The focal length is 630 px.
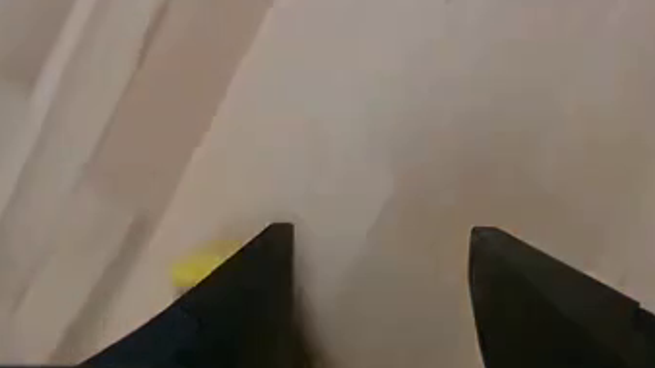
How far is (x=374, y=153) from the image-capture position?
29.8cm

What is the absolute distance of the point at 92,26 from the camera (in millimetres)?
315

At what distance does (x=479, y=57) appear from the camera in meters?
0.29

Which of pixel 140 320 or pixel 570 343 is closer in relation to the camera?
pixel 570 343

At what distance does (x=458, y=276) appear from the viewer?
295 millimetres

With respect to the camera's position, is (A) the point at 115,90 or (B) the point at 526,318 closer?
(B) the point at 526,318

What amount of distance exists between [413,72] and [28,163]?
0.20 meters

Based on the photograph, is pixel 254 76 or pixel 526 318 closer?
pixel 526 318

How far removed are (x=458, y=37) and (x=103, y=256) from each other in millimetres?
206

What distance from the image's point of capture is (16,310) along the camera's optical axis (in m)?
0.33

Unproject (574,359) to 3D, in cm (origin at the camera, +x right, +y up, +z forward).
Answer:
(2.7, -1.9, 7.1)

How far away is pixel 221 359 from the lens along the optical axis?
0.06m

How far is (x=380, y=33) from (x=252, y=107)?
0.233 ft

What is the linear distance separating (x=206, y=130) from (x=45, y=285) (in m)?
0.12

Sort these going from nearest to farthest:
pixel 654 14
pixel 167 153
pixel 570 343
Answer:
1. pixel 570 343
2. pixel 654 14
3. pixel 167 153

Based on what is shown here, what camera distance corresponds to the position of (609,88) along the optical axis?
11.09 inches

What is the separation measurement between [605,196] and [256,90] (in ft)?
0.55

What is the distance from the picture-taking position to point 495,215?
29.2cm

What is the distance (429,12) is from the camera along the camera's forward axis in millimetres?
291

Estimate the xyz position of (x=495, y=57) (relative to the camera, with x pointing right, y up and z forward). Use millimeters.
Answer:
(77, 59, 288)

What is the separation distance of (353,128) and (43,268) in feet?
0.58

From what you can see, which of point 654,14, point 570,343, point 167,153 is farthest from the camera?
point 167,153

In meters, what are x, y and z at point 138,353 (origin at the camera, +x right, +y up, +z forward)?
(-0.019, -0.017, 0.064)
